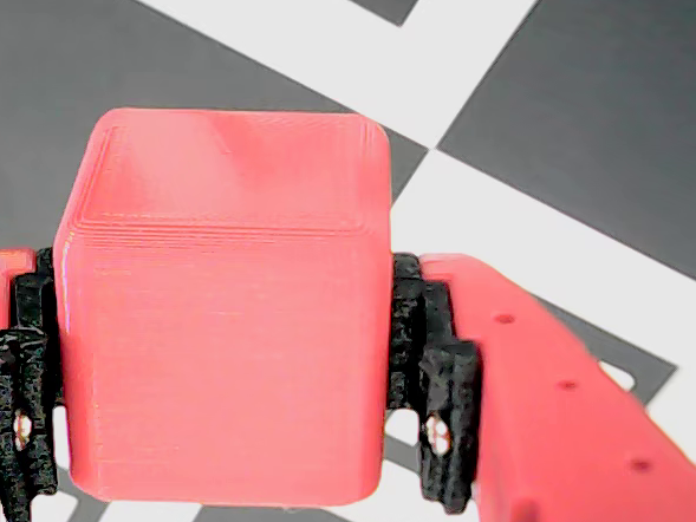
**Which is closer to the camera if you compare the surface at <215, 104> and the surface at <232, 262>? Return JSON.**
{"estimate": "surface at <232, 262>"}

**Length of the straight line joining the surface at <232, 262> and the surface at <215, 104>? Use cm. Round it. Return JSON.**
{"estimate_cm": 12}

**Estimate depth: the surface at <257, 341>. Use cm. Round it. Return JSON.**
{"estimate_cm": 9}

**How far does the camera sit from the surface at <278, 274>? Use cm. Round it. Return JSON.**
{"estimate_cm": 9}

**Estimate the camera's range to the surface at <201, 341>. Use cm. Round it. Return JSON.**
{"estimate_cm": 9}

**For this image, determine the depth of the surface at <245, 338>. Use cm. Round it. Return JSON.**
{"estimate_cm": 9}

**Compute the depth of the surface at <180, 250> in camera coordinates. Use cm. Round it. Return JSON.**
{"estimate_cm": 9}

